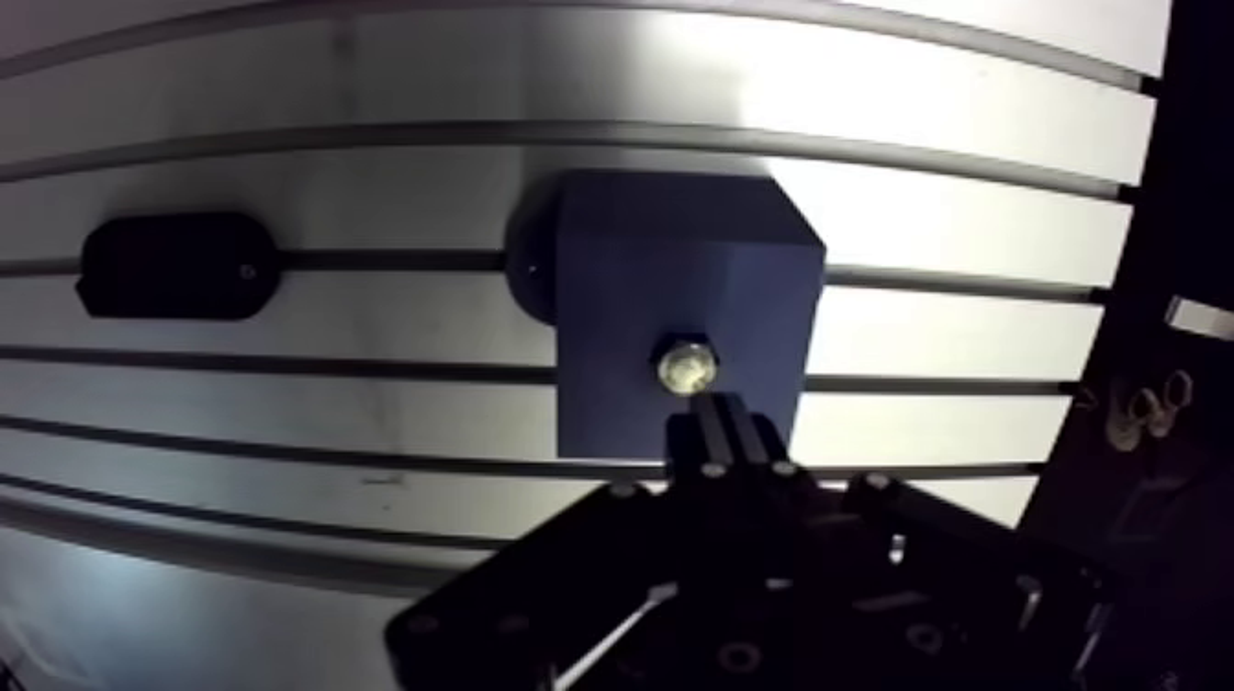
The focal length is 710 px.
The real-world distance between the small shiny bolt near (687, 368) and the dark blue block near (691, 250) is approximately 3.3 centimeters.
